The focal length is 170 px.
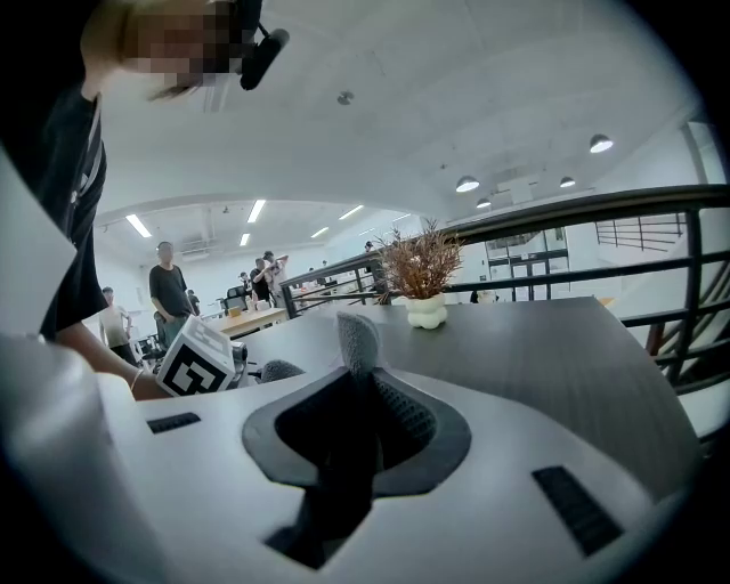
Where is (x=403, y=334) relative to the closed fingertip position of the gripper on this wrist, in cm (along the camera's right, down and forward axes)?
(11.8, 7.5, 32.8)

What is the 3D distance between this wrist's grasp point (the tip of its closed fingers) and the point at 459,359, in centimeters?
25.4

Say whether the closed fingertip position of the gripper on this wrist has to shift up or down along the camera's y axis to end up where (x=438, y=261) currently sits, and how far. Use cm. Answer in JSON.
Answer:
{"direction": "up", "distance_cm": 11.2}

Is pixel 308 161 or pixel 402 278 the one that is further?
pixel 308 161

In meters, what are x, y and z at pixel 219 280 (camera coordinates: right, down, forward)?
(-5.038, -0.211, 5.151)

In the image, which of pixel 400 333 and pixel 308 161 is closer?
pixel 400 333

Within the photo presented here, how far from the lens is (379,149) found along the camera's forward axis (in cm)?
316.2

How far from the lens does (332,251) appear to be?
6162 millimetres

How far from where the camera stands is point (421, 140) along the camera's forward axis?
10.023 ft

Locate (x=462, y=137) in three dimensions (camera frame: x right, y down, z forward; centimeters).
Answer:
(232.6, -340.2, 286.6)

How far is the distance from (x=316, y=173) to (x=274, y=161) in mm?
682

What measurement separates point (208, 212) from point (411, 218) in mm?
6066

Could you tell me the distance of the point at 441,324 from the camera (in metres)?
0.43

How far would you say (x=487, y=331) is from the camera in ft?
1.07

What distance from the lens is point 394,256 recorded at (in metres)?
0.43

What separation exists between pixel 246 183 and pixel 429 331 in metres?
2.51

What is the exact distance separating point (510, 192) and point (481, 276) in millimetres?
3602

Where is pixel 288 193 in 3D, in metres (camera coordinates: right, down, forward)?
(-1.020, -1.300, 2.146)

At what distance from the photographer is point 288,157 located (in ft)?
6.69

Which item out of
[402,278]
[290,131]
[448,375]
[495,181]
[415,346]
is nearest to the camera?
[448,375]

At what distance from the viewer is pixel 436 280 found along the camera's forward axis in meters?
0.40

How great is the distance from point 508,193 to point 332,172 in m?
5.81

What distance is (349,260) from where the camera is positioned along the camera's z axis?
40.68 inches

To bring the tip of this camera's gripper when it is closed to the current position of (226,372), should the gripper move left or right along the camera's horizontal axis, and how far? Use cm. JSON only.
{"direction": "left", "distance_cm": 11.6}

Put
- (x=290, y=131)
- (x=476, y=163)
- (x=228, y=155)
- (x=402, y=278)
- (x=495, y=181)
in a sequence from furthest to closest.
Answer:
(x=495, y=181) → (x=476, y=163) → (x=290, y=131) → (x=228, y=155) → (x=402, y=278)

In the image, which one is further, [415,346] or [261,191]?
[261,191]

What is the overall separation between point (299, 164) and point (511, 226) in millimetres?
2746
